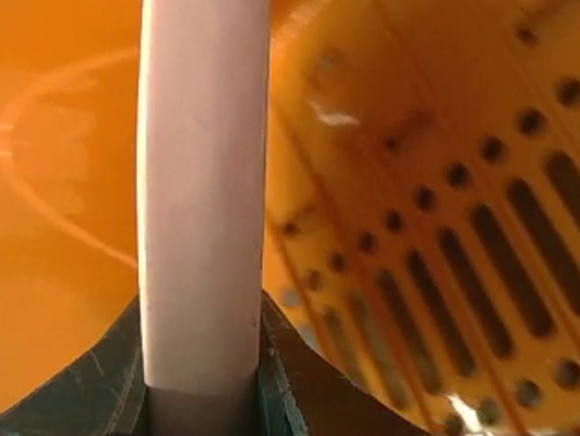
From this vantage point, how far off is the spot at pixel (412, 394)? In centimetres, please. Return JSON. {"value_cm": 28}
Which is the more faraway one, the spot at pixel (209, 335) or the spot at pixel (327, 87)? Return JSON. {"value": "spot at pixel (327, 87)"}
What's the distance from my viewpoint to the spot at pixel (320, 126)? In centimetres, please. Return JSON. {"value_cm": 31}
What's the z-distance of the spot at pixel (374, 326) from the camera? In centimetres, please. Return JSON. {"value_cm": 29}
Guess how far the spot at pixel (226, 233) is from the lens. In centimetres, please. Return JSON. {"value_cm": 9}
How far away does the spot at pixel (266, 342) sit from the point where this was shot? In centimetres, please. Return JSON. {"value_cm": 11}
